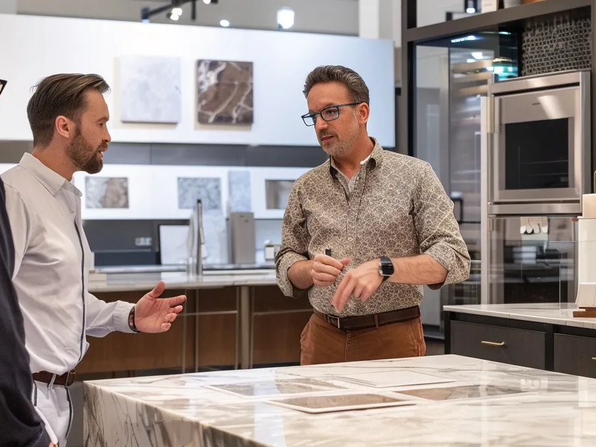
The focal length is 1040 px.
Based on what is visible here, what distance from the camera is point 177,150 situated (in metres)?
7.05

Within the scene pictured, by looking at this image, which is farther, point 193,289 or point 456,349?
point 193,289

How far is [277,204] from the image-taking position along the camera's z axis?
7.20 metres

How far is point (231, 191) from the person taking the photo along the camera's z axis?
7038 mm

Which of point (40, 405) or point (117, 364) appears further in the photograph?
point (117, 364)

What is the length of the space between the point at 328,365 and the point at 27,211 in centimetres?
80

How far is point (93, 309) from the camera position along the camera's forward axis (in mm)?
2506

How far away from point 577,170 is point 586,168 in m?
0.04

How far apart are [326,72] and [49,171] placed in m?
0.92

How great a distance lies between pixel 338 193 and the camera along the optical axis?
3.03 m

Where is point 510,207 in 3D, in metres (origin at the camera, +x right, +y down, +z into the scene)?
(1.07, -0.08, 5.17)

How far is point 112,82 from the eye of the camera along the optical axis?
6.68m

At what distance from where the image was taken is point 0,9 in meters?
6.91

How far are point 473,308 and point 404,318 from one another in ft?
3.94

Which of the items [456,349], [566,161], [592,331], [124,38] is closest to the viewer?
[592,331]

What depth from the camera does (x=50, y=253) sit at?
2.19 meters

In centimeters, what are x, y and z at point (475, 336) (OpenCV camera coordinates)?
(70, 45, 404)

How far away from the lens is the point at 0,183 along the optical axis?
168 centimetres

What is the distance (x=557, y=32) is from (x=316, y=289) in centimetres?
272

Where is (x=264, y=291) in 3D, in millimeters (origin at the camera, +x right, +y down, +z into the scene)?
(-187, 381, 5817)

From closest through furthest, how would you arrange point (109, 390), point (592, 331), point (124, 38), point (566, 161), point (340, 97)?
point (109, 390), point (340, 97), point (592, 331), point (566, 161), point (124, 38)

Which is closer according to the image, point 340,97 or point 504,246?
point 340,97

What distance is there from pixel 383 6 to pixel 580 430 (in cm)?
642
